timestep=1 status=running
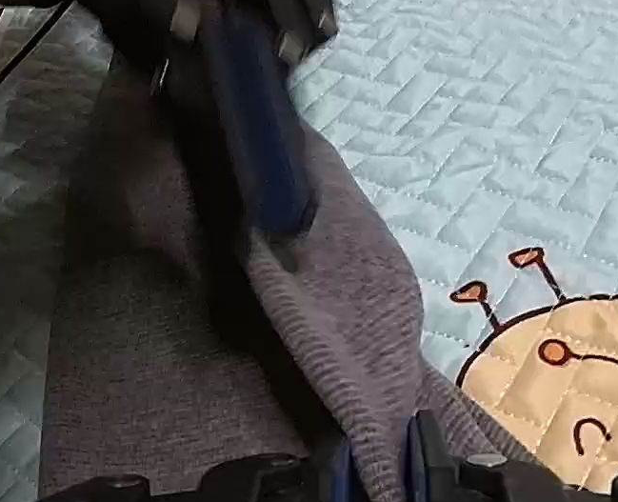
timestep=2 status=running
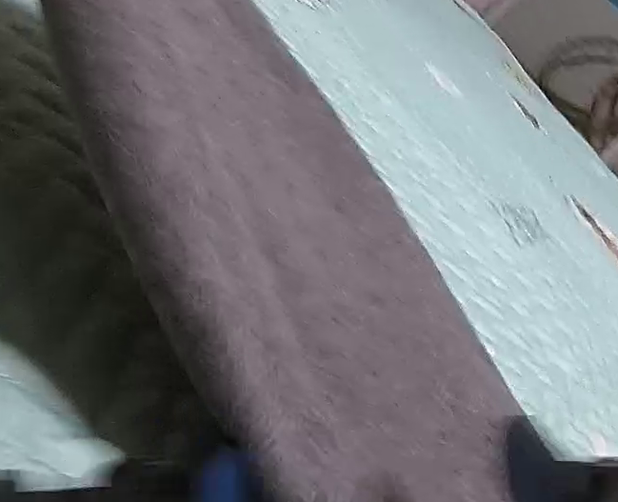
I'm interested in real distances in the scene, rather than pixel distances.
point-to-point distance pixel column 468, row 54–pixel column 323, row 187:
96.2 cm
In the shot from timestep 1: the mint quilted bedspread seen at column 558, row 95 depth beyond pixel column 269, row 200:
10.5 cm
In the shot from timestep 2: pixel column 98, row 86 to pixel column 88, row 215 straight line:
10.0 cm
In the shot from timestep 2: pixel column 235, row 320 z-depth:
13.7 cm
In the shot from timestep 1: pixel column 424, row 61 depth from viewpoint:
30.7 cm
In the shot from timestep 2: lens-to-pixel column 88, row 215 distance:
22.8 cm
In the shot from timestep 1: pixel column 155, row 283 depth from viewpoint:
23.4 cm
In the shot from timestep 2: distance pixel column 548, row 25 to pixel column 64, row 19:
242.9 cm
